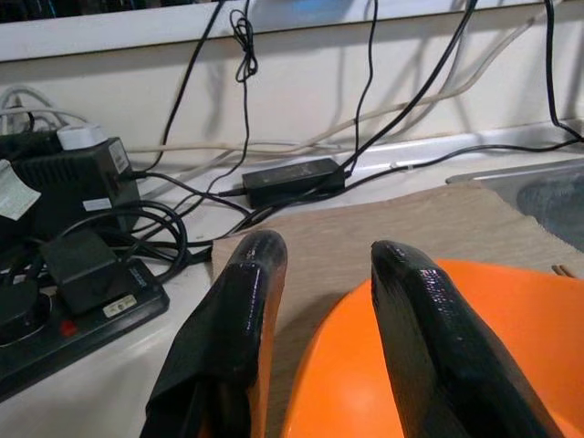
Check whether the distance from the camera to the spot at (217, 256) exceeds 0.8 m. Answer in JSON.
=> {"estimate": false}
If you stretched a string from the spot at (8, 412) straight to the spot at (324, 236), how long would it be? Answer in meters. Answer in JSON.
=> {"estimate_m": 0.293}
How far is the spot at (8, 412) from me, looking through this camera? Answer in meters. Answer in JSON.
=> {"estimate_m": 0.252}
